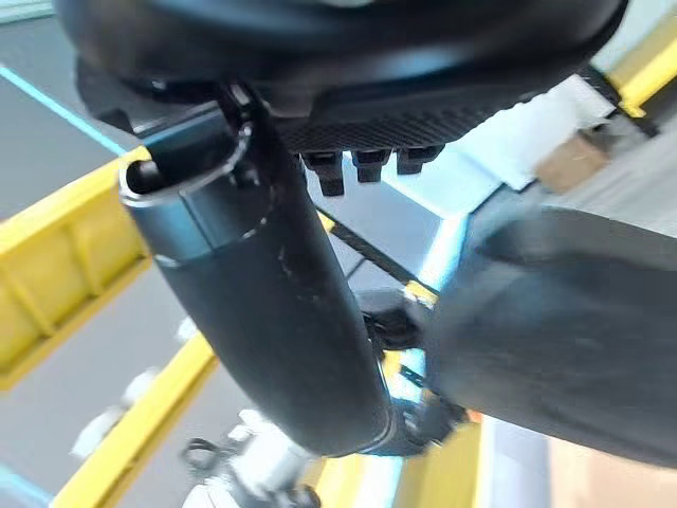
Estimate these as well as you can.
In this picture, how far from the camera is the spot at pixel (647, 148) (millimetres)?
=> Close to 1149 mm.
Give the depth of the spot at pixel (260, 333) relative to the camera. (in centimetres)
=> About 7.0 cm.
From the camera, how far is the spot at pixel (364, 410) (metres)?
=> About 0.099 m from the camera.
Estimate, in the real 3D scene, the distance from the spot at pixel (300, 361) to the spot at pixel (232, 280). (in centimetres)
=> I get 2.7 cm.
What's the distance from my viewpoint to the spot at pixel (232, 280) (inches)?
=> The spot at pixel (232, 280) sits about 2.5 in away.
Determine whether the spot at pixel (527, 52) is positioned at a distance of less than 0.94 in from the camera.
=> No.
